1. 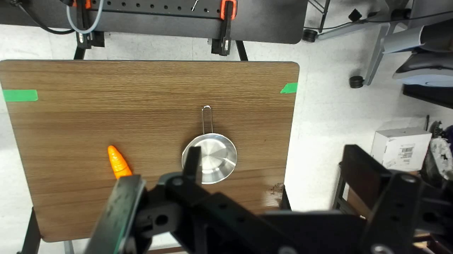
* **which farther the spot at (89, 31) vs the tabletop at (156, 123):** The tabletop at (156, 123).
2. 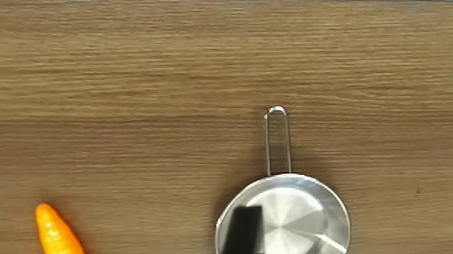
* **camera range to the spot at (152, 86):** 58.4 cm.
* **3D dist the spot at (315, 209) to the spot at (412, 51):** 18.2 cm.
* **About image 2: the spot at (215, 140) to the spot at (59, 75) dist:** 14.7 cm.
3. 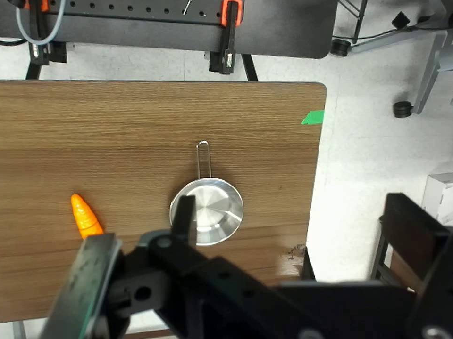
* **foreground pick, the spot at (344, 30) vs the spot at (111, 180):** The spot at (111, 180).
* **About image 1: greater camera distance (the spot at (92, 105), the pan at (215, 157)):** The pan at (215, 157).
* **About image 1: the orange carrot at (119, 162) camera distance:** 58.1 cm.
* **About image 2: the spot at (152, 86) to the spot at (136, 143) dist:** 5.7 cm.
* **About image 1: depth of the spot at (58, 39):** 106.2 cm.
